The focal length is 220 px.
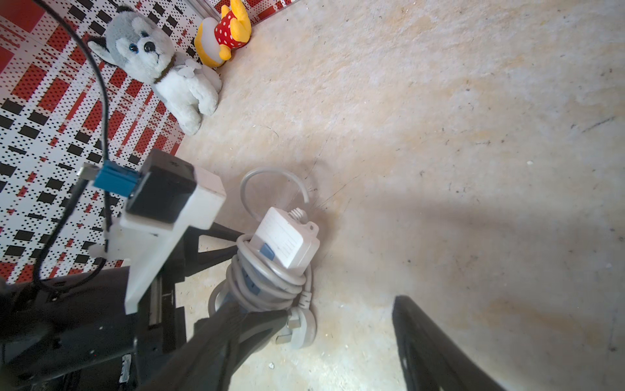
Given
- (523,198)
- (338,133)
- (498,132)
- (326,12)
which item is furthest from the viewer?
(326,12)

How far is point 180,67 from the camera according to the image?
48.9 centimetres

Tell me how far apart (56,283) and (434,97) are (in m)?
0.34

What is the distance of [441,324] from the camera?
162 millimetres

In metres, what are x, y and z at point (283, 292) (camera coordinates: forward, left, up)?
(0.197, 0.029, -0.084)

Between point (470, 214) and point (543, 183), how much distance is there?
0.05 meters

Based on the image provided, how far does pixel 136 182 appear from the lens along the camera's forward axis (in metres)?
0.13

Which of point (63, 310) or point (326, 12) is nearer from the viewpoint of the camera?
point (63, 310)

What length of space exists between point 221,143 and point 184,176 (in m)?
0.36

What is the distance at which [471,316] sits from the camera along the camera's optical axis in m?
0.15

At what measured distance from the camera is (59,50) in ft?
1.55

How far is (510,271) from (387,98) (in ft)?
0.65

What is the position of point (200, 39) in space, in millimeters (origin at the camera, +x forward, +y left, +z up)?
(594, 311, 387)

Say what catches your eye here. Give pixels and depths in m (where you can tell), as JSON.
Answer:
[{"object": "cord", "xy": [267, 284]}, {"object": "plug", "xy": [301, 328], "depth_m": 0.208}]

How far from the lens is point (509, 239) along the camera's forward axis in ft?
0.52

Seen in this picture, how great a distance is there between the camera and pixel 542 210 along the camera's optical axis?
15.3cm

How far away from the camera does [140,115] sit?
58.9 centimetres

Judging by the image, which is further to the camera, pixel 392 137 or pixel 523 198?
pixel 392 137
